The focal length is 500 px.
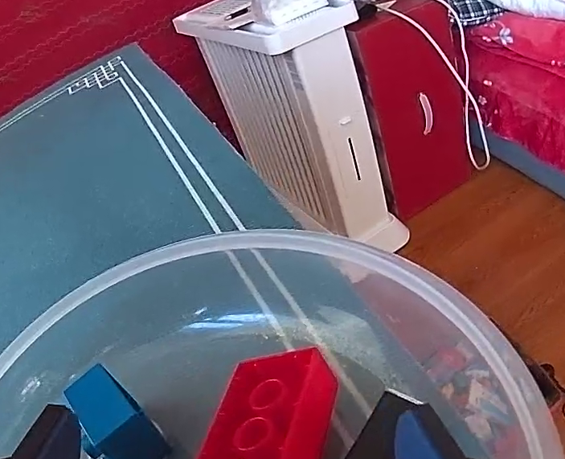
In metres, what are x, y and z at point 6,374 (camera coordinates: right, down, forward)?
(-0.118, 0.061, 0.181)

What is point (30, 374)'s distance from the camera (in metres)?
0.187

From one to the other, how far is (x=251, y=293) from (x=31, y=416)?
0.111 m

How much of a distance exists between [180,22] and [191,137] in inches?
37.44

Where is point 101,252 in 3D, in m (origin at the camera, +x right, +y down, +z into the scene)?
(-0.109, 0.013, 0.284)

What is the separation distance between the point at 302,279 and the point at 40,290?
0.581 feet

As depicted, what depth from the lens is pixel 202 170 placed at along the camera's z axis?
0.319 meters

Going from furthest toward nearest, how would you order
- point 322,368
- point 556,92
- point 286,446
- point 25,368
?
1. point 556,92
2. point 25,368
3. point 322,368
4. point 286,446

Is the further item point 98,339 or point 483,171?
point 483,171

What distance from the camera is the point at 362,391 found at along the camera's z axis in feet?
0.564

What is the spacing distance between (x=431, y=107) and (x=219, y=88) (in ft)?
1.729

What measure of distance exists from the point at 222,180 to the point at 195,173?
23mm

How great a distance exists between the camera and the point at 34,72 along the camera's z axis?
1.148 metres

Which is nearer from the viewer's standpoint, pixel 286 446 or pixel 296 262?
pixel 286 446

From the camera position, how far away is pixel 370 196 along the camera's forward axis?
112.8 centimetres

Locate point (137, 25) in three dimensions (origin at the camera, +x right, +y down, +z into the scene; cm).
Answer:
(-38.4, -57.1, 123.8)

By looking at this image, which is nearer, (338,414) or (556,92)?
(338,414)

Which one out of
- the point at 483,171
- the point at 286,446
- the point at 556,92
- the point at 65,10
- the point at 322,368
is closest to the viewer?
the point at 286,446

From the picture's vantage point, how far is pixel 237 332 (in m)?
0.203

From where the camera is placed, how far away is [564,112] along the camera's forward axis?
100.8cm

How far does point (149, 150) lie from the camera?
0.361 meters

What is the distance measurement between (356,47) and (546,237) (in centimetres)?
63.6

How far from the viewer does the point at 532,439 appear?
0.367 ft
